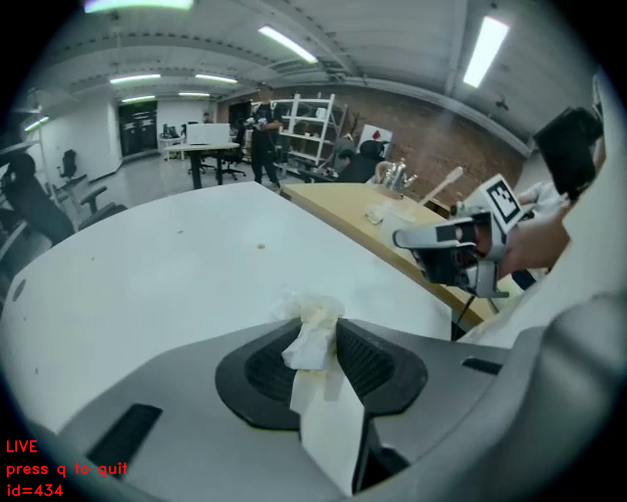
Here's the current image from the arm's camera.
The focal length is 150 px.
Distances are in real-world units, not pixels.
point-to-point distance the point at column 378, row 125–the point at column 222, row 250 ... 373 centimeters
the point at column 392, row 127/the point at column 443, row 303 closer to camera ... The point at column 443, row 303
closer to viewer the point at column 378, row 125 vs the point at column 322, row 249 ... The point at column 322, row 249
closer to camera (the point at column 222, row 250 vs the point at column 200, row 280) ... The point at column 200, row 280
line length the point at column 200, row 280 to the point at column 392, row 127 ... 374 centimeters
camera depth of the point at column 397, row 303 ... 19 centimeters
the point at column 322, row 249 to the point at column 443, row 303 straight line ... 24 centimeters
